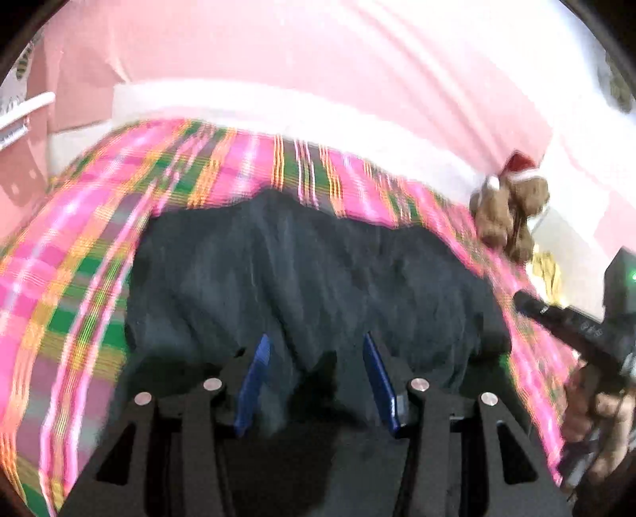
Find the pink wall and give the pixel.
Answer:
[278,59]

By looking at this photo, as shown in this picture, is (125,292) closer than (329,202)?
Yes

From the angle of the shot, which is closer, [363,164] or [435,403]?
[435,403]

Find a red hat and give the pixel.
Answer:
(519, 162)

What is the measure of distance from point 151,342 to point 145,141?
0.509 metres

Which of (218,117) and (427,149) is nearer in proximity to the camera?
(218,117)

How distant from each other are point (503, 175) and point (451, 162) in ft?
0.788

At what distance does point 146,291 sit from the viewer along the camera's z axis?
0.155 meters

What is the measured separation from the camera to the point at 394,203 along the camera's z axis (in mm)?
596

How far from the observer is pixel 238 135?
553 mm

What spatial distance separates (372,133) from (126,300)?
764mm

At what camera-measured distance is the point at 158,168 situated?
1.155 ft

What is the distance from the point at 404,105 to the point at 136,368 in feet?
2.804

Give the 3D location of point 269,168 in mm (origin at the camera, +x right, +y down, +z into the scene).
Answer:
(-94, -221, 479)

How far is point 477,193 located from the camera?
837 millimetres

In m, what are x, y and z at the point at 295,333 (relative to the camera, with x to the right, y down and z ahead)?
(-0.013, 0.043, 0.170)

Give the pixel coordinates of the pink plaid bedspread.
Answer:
[80,254]

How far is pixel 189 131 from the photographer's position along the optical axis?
0.493 meters

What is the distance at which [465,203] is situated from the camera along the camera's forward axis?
2.873 ft

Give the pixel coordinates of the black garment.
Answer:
(310, 270)

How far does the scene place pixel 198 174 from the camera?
382mm
